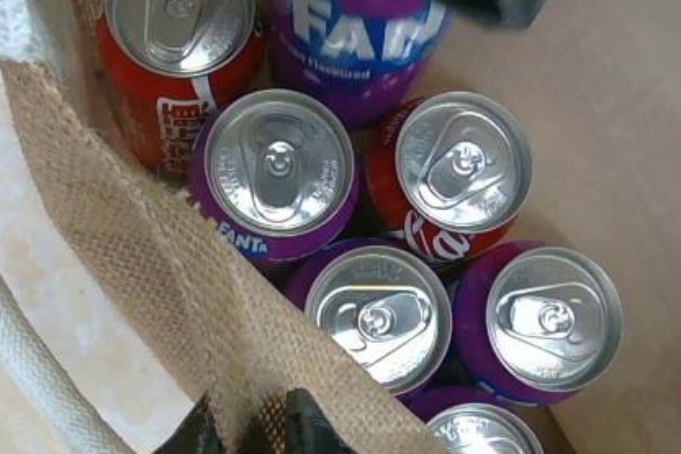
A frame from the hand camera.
Would the purple Fanta can @ (354, 35) take up less of the picture if it were relocated to the pale strap handle @ (5, 27)'s position?
no
Pushing the pale strap handle @ (5, 27) from its left side in the image, would it travel toward the edge or the middle of the photo?
the middle
Suppose the purple Fanta can @ (354, 35) and the pale strap handle @ (5, 27) switched positions. On which side of the pale strap handle @ (5, 27) would the purple Fanta can @ (354, 35) then be, right or left?
left
If the purple Fanta can @ (354, 35) started tipping sideways toward the red Coca-Cola can @ (179, 23), which side of the purple Fanta can @ (354, 35), right or left as the camera sees it, would need a brace?
left
Relative to the beverage @ (380, 302), is a leftward gripper move in the camera view a move toward or away from it?
away from
To move the red Coca-Cola can @ (179, 23) toward the middle of the image, do I slide it left or right?
right
